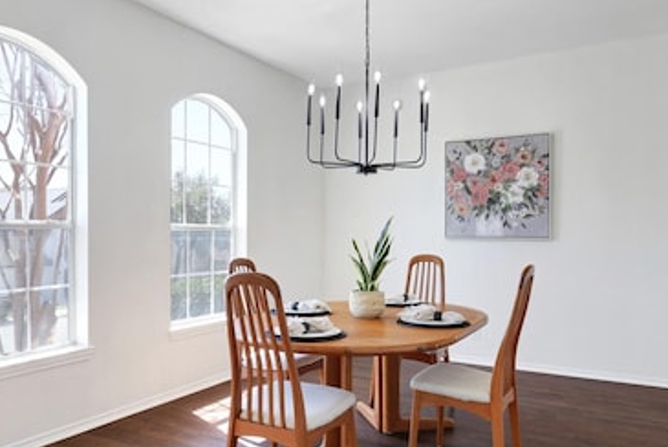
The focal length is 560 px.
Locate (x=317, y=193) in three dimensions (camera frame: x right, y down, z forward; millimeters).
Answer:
(-183, -307, 5714)

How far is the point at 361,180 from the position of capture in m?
5.60

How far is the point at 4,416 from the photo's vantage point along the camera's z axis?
2.78 metres

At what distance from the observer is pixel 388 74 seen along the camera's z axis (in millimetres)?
5333

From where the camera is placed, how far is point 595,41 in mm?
4510

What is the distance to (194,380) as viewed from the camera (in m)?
4.04

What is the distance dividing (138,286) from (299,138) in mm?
2405

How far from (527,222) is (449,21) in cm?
183

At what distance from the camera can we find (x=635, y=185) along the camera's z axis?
4.48 meters

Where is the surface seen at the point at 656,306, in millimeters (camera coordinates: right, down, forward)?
(2448, 640, 4412)

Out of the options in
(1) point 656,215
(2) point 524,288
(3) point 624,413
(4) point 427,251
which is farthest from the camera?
(4) point 427,251

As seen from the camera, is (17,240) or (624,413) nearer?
(17,240)

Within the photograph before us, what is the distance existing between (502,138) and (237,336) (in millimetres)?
3447

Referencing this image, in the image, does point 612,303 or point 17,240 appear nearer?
point 17,240

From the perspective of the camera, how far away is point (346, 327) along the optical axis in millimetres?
2761

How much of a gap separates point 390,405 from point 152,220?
1.95 metres

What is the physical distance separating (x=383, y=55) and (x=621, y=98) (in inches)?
74.8

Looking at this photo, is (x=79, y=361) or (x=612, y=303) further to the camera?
(x=612, y=303)

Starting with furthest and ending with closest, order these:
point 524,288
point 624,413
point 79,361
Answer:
point 624,413, point 79,361, point 524,288

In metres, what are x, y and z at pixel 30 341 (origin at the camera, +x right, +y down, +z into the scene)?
(-1.71, 0.66, 3.02)

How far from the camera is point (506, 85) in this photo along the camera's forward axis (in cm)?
493

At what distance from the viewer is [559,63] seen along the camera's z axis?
4.74 m

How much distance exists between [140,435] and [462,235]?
3.16 meters
